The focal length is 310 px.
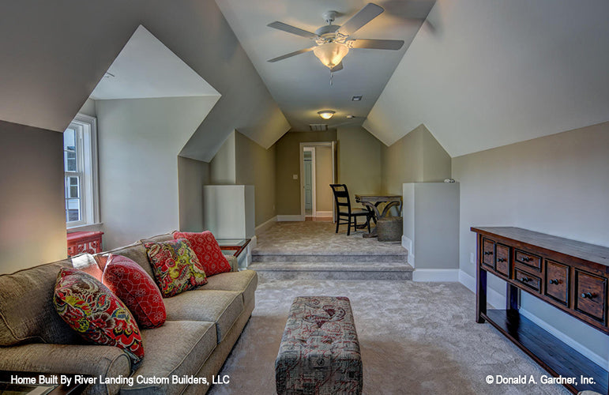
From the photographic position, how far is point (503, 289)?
318cm

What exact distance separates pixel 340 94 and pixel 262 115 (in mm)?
1371

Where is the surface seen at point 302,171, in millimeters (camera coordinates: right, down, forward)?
(-43, -723, 8500)

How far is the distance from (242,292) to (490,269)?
209 cm

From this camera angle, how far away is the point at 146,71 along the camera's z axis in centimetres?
290

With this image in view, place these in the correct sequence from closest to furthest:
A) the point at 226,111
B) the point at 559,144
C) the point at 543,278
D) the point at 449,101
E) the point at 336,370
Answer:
the point at 336,370 → the point at 543,278 → the point at 559,144 → the point at 449,101 → the point at 226,111

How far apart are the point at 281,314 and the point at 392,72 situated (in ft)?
10.5

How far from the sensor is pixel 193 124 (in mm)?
3680

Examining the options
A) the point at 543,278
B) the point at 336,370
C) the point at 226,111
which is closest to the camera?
the point at 336,370

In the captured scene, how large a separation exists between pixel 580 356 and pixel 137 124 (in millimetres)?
4594

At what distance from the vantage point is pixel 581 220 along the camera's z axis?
2219 mm

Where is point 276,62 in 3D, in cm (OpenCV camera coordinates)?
(-32, -157, 362)

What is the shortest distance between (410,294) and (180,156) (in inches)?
129

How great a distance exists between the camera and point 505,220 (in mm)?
3107

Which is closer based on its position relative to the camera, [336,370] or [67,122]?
[336,370]

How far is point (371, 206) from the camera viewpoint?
20.2ft

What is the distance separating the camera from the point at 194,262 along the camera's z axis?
2.52m

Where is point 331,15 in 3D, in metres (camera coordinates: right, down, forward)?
(0.22, -1.51, 2.59)

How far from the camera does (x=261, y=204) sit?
6930 millimetres

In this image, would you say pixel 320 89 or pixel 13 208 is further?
pixel 320 89

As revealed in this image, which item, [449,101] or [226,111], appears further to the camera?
[226,111]

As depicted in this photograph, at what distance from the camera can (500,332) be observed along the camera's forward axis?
8.71ft

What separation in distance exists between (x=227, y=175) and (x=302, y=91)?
1739mm
